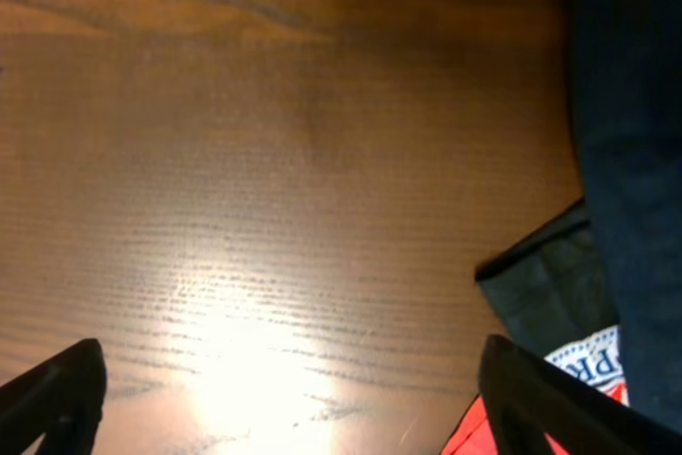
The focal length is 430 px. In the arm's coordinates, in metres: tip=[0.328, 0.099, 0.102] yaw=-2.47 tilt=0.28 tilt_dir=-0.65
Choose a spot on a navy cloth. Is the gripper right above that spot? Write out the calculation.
Navy cloth: pixel (639, 55)
Spot straight below the gripper: (306, 254)
Gap right in the picture ≈ 0.132 m
Gap up in the picture ≈ 0.088 m
Picture right, in the arm's axes = (cos(yaw), sin(yaw)) = (cos(-2.47), sin(-2.47)) = (-0.783, -0.622)
Picture up, in the arm's axes = (-sin(yaw), cos(yaw)) = (0.622, -0.783)
Move = gap right × picture right + gap up × picture up = 0.132 × (-0.783, -0.622) + 0.088 × (0.622, -0.783) = (-0.049, -0.151) m
Goal = tip + move = (0.328, 0.099) + (-0.049, -0.151) = (0.279, -0.052) m
Distance to move = √((-0.049)² + (-0.151)²) = 0.159 m
Lined up (within 0.02 m)? 0.159 ≥ 0.02, so no
